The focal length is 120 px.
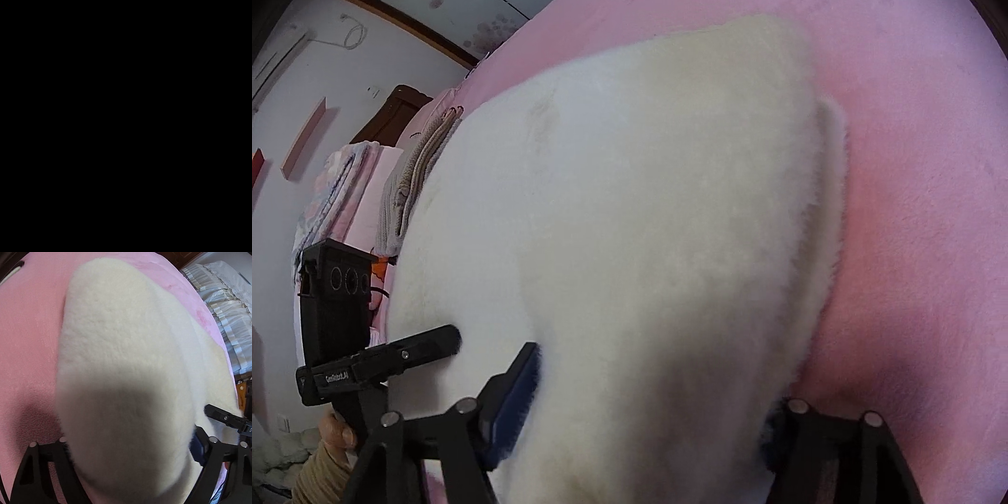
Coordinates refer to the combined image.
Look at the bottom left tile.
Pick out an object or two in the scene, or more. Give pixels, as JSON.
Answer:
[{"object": "thick cream fleece garment", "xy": [122, 360]}, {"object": "pink bedspread", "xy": [21, 345]}, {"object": "white lace-trimmed cover", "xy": [244, 320]}]

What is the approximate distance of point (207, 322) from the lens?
0.355 meters

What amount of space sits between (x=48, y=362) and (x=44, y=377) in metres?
0.014

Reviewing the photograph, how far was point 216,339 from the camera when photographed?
35.2cm

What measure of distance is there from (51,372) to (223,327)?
1.182 metres

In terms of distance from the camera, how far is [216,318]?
73.7 cm

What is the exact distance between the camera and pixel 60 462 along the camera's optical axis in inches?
1.75

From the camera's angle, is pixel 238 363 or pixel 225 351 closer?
pixel 225 351

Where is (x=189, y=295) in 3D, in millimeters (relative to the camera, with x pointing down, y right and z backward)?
(-370, 265, -377)

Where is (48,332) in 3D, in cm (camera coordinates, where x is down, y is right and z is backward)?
(-4.8, -8.1, -9.9)

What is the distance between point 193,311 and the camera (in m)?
0.317

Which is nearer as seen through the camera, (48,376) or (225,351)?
(48,376)

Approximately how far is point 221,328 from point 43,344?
1.186 m

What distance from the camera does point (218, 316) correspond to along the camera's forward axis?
708 mm

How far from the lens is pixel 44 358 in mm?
95

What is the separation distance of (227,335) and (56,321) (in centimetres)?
116.0

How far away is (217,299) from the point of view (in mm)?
693
